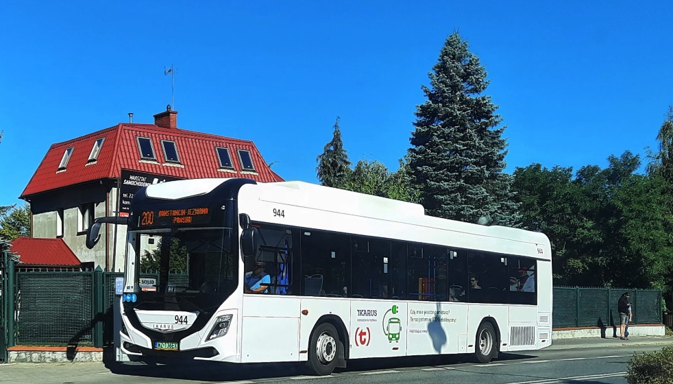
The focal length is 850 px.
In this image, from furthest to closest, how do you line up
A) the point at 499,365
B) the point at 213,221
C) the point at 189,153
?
1. the point at 189,153
2. the point at 499,365
3. the point at 213,221

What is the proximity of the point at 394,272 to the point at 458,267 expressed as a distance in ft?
8.08

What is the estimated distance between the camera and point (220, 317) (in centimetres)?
1289

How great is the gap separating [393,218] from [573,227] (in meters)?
32.0

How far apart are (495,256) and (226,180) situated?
28.0 ft

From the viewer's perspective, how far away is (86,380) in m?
13.9

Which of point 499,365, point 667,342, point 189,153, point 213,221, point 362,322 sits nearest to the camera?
point 213,221

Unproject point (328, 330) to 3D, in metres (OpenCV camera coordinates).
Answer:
(-0.14, 2.43, 14.92)

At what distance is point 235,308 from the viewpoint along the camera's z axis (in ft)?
42.5

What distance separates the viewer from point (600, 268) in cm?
4605

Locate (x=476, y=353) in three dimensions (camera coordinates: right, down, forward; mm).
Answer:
(3152, 3631, 19162)

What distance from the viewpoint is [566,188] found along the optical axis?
46764 mm

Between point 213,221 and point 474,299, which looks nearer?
point 213,221

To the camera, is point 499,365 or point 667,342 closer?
point 499,365

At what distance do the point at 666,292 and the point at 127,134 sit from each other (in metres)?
28.1

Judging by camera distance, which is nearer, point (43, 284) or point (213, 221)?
point (213, 221)

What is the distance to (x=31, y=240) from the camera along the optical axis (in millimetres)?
41104

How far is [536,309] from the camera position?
21262 mm

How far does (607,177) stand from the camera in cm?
4813

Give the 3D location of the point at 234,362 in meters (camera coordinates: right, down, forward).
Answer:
(-1.54, 2.58, 12.85)

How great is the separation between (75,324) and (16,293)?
4.41 feet

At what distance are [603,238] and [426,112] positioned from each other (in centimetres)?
1223

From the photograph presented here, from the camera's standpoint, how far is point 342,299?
15227 millimetres
